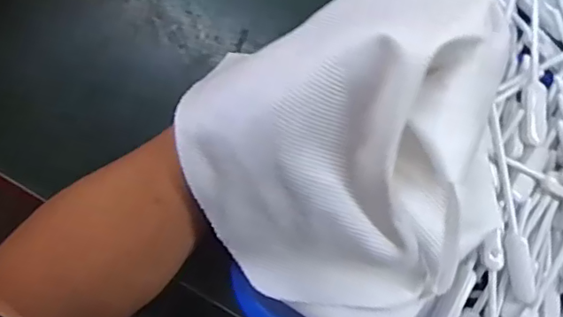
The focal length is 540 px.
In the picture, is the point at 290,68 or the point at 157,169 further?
the point at 157,169

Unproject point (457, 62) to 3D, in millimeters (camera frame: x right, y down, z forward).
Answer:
(92, -51, 282)

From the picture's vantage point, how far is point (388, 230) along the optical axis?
315mm

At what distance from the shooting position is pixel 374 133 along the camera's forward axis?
289 millimetres

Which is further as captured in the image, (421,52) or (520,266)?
(520,266)

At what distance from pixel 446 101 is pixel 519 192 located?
0.440ft

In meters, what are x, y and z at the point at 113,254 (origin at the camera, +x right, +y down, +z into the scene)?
(-0.105, 0.058, 0.348)

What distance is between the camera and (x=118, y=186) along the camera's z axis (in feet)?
1.12

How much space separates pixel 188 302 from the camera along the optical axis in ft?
1.73

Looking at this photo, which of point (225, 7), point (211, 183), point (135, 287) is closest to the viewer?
point (211, 183)

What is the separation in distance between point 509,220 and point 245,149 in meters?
0.19

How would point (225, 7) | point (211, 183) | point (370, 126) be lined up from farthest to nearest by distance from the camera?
1. point (225, 7)
2. point (211, 183)
3. point (370, 126)

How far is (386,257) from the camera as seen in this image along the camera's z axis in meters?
0.33

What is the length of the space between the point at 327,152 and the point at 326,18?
7.4cm

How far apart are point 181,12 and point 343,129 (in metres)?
0.20

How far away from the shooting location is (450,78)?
0.926 ft

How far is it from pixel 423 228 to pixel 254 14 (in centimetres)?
21.6

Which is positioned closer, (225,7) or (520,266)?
(520,266)

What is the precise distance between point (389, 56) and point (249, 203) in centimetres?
11.8

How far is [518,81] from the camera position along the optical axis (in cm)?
39.9

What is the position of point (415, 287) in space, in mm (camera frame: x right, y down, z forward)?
(83, 78, 349)

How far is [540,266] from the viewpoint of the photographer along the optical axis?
0.38m

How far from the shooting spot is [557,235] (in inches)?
15.19
